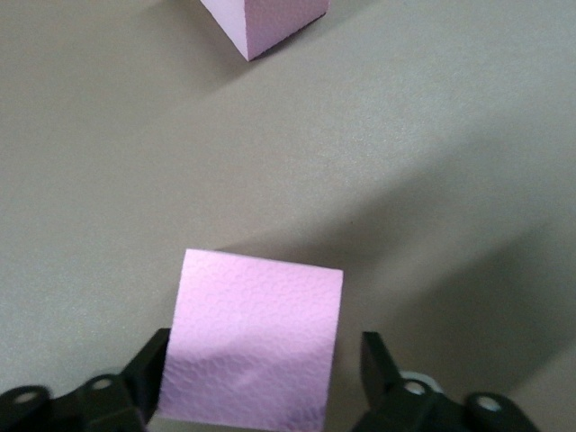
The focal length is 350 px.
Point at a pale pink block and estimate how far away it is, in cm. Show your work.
Location: (250, 346)
Edge pixels: (171, 332), (332, 355)
Size in the image = sqrt((332 - 171)^2 + (355 - 332)^2) = 163 px
True size: about 5.7 cm
Depth = focal length * true size / size in the image = 350 * 5.7 / 163 = 12.2 cm
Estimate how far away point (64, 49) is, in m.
0.193
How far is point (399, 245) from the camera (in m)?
0.193
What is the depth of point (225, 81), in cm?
19.7
